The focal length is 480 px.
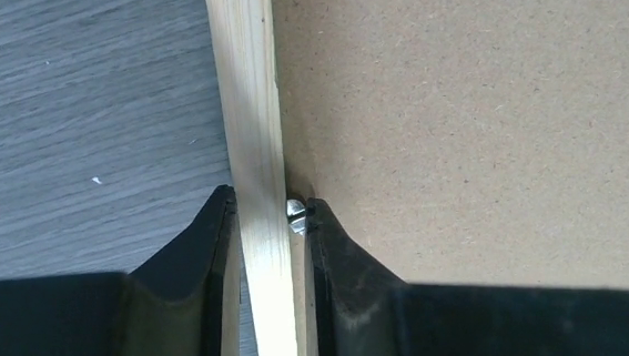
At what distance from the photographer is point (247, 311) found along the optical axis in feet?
0.62

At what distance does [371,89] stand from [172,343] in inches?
4.10

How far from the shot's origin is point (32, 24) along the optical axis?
12.3cm

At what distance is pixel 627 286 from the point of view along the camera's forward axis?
20.4cm

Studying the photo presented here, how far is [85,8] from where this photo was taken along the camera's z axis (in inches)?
4.78

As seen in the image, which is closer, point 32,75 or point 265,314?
point 32,75

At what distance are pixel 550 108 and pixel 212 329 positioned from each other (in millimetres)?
122

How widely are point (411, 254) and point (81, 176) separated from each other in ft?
0.39

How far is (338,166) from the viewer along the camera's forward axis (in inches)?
6.11

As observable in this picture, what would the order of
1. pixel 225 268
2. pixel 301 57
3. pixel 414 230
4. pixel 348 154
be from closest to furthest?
pixel 225 268
pixel 301 57
pixel 348 154
pixel 414 230

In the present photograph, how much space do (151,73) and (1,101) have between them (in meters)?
0.05

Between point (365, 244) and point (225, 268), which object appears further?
point (365, 244)

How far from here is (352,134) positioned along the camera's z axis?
0.15 metres

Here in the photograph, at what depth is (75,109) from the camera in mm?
139

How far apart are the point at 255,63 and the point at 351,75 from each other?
0.03 meters

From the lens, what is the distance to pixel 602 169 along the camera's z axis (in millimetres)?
163

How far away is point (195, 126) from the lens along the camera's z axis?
146 mm

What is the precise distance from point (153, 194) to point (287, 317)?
6.8 cm

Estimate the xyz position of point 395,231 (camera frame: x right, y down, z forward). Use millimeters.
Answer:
(29, 19, 174)

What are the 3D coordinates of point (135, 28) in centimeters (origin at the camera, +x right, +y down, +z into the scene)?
(-4.9, -4.1, 12.6)

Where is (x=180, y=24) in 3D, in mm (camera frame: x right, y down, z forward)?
(-37, -42, 127)

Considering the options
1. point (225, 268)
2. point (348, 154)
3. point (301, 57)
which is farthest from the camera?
point (348, 154)

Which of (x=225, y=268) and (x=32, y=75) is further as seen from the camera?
(x=32, y=75)
